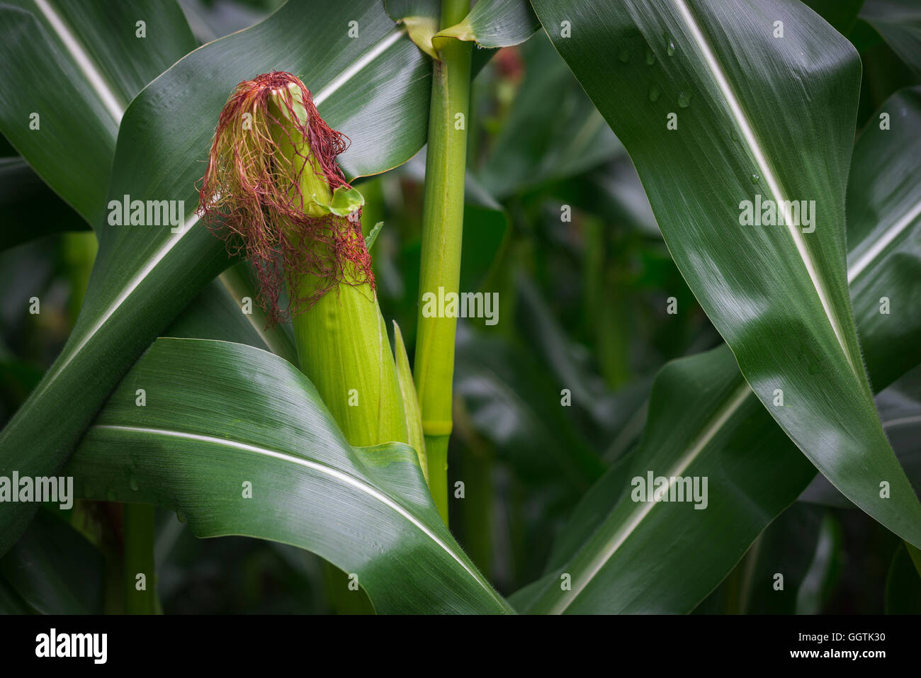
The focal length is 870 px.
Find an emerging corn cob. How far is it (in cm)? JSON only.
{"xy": [304, 246], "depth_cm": 48.5}
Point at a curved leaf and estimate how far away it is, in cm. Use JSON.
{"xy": [285, 472], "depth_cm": 46.2}
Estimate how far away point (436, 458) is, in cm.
53.6
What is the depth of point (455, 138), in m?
0.52
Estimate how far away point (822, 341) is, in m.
0.47
